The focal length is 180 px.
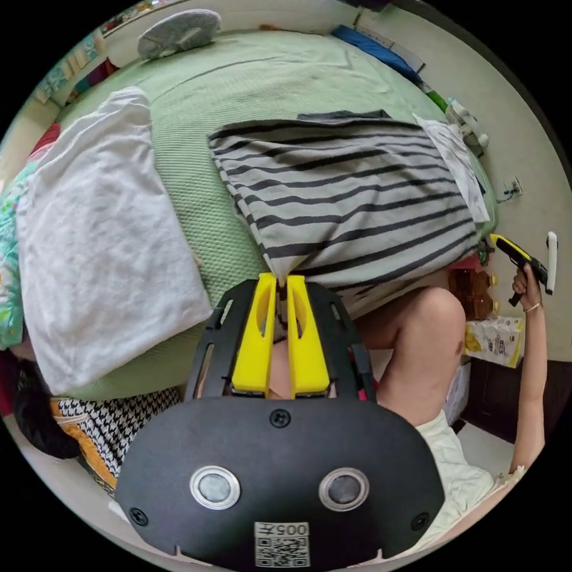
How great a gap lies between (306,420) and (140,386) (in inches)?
15.01

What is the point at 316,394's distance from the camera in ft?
0.20

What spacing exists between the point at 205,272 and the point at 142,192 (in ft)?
0.45

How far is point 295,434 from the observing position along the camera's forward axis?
0.139 feet

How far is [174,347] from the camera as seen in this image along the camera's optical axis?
225mm

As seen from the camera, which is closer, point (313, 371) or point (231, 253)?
point (313, 371)

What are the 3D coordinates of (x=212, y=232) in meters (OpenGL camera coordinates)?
(-0.107, 0.077, -0.234)

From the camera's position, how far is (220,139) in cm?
22.8

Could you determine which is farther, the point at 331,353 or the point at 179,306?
the point at 179,306

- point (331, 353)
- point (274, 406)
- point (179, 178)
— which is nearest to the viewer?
point (274, 406)

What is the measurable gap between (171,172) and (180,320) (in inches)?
9.48

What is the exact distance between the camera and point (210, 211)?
23.4 centimetres

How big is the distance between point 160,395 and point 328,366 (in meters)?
0.71

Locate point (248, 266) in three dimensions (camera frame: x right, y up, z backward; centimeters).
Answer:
(-5.2, 2.7, -24.1)

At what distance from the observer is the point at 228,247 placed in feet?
0.78

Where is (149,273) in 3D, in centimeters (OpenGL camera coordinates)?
(-15.0, 1.3, -15.9)

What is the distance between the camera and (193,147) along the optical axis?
0.732 feet

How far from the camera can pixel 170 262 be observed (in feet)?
0.56

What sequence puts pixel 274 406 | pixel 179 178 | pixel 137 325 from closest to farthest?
pixel 274 406
pixel 137 325
pixel 179 178

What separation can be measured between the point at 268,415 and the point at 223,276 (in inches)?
8.55

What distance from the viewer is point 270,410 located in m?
0.05

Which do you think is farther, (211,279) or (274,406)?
(211,279)
